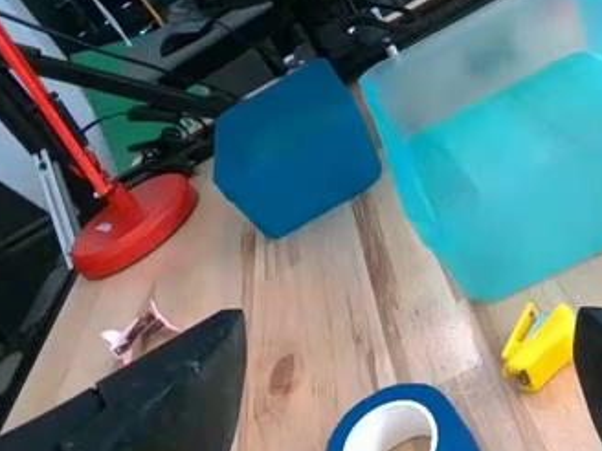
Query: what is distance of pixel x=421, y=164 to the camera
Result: 18.2 in
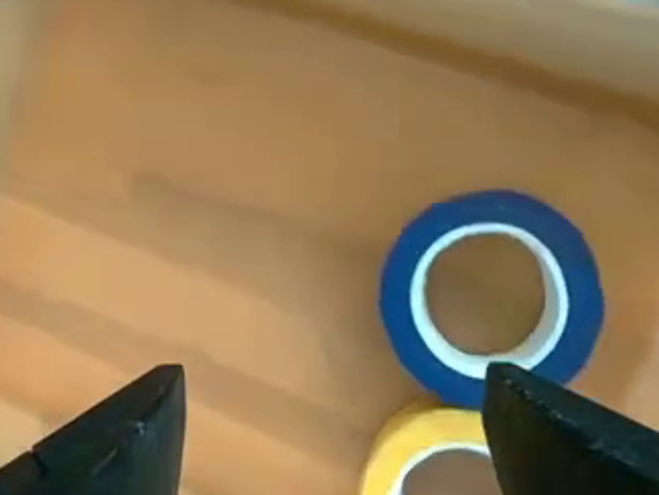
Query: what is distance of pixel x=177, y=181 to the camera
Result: 9.1 in
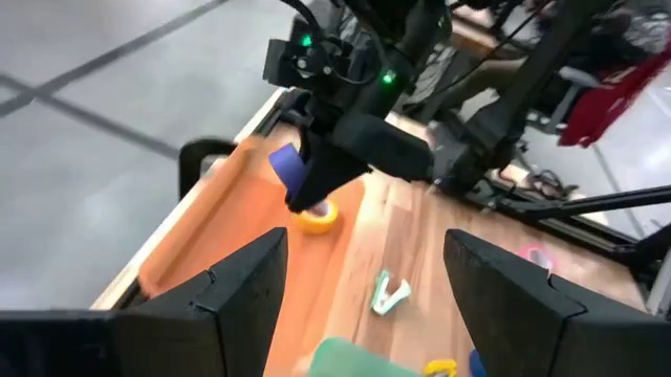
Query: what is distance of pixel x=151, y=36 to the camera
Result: 87.2 in
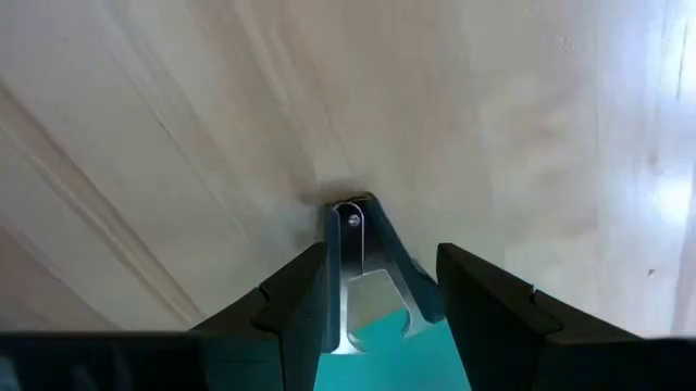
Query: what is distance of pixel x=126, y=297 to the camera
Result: 5.3 in
